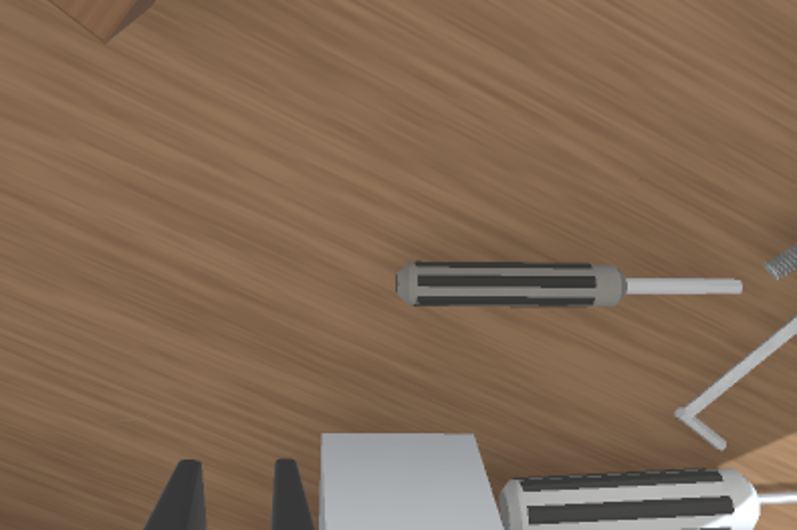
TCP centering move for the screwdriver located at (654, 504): Right: 11.4 centimetres, down: 9.7 centimetres
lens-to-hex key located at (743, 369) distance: 22.9 centimetres
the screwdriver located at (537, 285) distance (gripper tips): 12.6 centimetres
